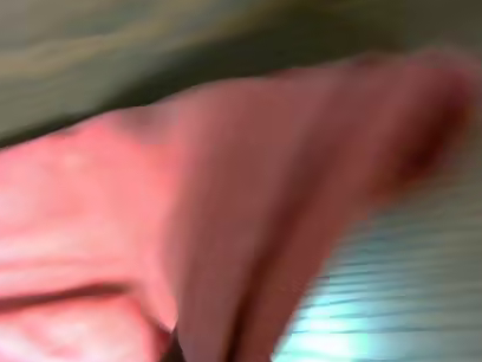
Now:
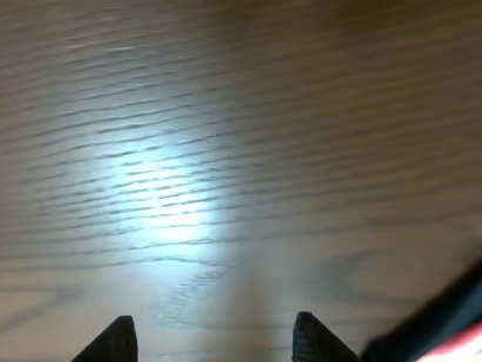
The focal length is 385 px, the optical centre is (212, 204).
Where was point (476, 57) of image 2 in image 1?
[365, 217]
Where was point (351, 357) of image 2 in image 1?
on the gripper
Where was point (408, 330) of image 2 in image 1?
out of view
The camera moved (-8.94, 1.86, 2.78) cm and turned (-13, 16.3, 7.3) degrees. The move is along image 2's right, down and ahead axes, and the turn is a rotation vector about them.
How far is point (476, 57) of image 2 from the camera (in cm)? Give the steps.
Match in image 1: (365, 217)
Lens distortion: small
Without the rotation = (365, 217) rotated by (13, -16.3, -7.3) degrees = (245, 118)
Shift in x = 245 - 476 = -231 px
Pixels from centre = 245 - 212 = 33 px
Depth = (focal length * move right - pixels from centre * move ahead) / shift = (385 * (-8.94) - 33 * 2.78) / (-231) = (-3441.9 - 91.74) / (-231) = -3533.64 / (-231) = 15.3 cm
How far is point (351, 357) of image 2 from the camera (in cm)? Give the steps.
Match in image 1: it moves with the camera, so can't triangulate
Estimated depth: about 7.0 cm
